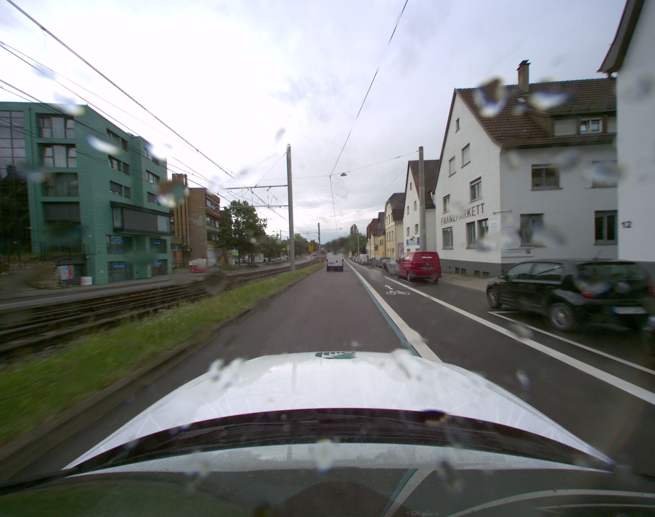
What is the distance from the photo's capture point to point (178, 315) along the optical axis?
5442 mm

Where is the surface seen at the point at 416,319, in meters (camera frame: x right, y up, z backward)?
(2.21, -1.49, -6.07)

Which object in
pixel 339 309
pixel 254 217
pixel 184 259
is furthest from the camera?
pixel 254 217

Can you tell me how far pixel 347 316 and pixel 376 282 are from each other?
9.55 meters

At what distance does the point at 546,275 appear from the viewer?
557 centimetres

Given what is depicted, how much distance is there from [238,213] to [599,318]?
54002 mm

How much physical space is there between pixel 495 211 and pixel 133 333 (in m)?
17.1

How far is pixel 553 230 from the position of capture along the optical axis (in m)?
13.7

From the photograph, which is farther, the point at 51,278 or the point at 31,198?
the point at 31,198

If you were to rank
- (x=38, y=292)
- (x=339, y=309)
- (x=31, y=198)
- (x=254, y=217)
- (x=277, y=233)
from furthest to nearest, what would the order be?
(x=277, y=233)
(x=254, y=217)
(x=31, y=198)
(x=38, y=292)
(x=339, y=309)

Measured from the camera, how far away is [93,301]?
1053 centimetres

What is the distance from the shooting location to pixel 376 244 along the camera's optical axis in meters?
76.0

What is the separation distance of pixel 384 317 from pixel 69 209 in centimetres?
3432

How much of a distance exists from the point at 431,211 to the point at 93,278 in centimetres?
3588

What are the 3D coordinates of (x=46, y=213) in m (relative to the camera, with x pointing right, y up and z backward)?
(-28.31, 4.46, -25.50)

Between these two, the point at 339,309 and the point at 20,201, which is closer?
the point at 339,309

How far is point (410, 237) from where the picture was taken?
1308 inches

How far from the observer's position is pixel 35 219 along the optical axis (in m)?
25.1

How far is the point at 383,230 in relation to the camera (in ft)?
186

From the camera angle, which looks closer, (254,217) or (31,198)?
(31,198)

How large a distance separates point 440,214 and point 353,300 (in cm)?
1787

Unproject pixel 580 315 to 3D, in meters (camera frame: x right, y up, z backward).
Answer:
(4.94, -1.10, -4.73)

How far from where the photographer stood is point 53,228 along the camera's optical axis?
2534 cm
